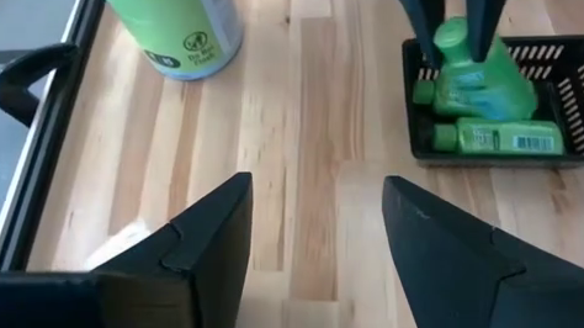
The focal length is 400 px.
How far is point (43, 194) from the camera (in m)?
0.383
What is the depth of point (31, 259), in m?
0.360
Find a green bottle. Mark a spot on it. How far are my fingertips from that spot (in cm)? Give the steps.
Where the fingertips would meet: at (321, 200), depth ≈ 11.0 cm
Green bottle: at (477, 78), depth ≈ 28.6 cm
Ahead = object depth - fingertip depth = 28.6 - 11.0 = 17.6 cm
Right of the fingertips ≈ 12.8 cm
Down from the fingertips ≈ -5.7 cm
Distance = √(ahead² + right² + down²) = √(17.6² + 12.8² + (-5.7)²) = 22.5 cm
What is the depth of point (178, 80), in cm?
42.9
